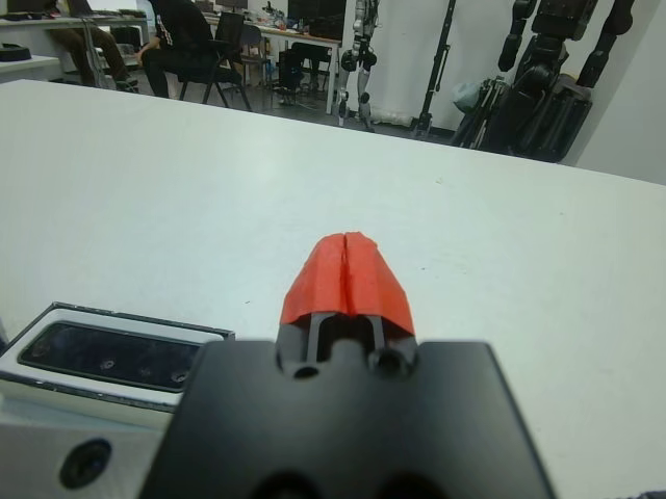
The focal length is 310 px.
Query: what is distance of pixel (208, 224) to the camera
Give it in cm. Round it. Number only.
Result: 28
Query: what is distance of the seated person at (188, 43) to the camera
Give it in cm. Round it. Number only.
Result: 200
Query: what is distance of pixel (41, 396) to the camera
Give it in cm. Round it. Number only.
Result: 14
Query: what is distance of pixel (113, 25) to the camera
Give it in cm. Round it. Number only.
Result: 247
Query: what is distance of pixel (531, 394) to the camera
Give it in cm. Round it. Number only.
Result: 18
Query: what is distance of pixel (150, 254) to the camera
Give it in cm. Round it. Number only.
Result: 24
